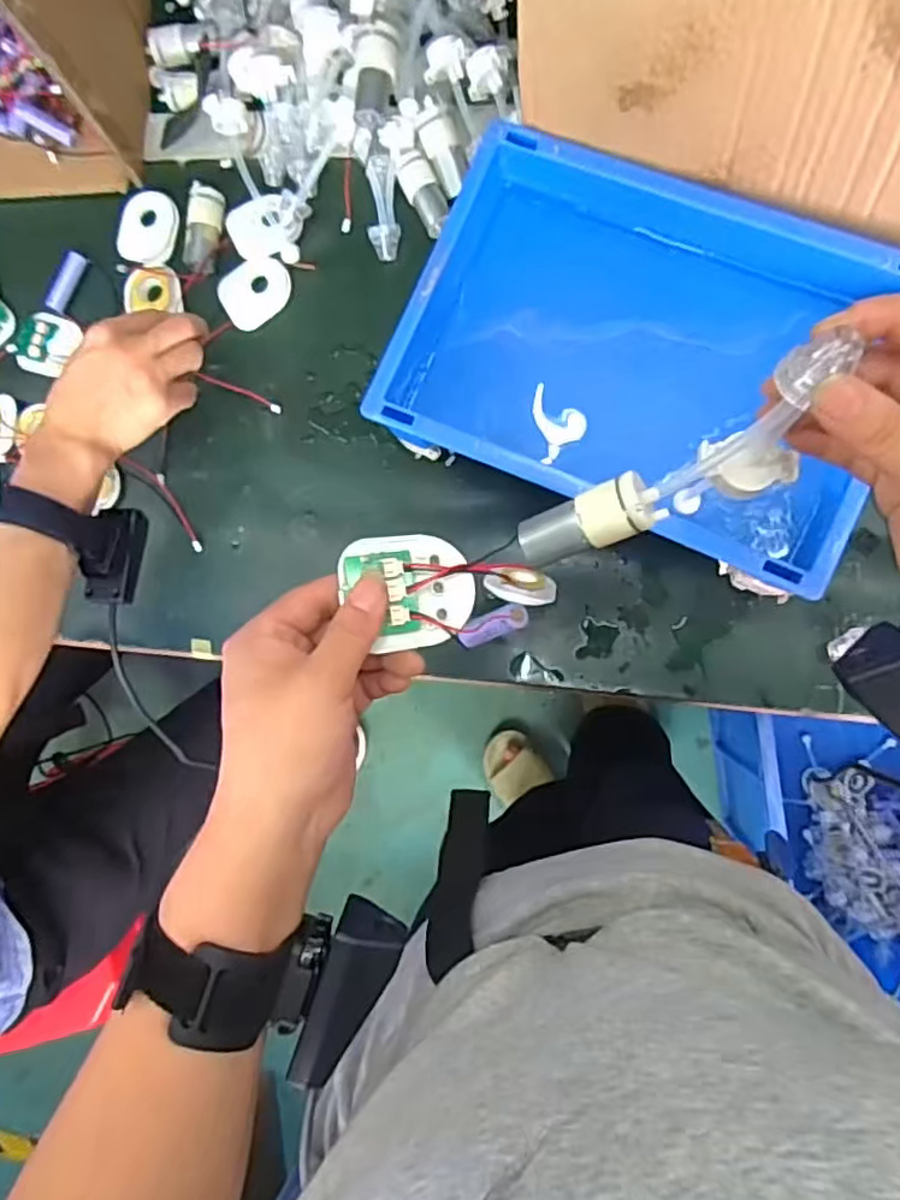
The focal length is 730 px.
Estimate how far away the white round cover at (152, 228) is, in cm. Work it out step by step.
Edges: (148, 190), (149, 267)
Actual span ≈ 6.4 cm
Apparent span = sqrt((149 - 148)^2 + (267 - 190)^2) = 77 px
Depth = focal length * actual span / apparent span = 730 * 6.4 / 77 = 60.7 cm
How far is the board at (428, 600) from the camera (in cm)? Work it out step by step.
Edges: (338, 594), (476, 594)
Actual span ≈ 5.9 cm
Apparent span = 476 - 338 = 138 px
Depth = focal length * actual span / apparent span = 730 * 5.9 / 138 = 31.2 cm
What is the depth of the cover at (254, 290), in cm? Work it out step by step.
Edges: (226, 315), (287, 267)
Actual span ≈ 6.2 cm
Apparent span = sqrt((287 - 226)^2 + (315 - 267)^2) = 78 px
Depth = focal length * actual span / apparent span = 730 * 6.2 / 78 = 58.0 cm
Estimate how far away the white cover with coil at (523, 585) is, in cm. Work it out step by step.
Edges: (483, 578), (557, 595)
Actual span ≈ 5.3 cm
Apparent span = sqrt((557 - 483)^2 + (595 - 578)^2) = 76 px
Depth = focal length * actual span / apparent span = 730 * 5.3 / 76 = 50.9 cm
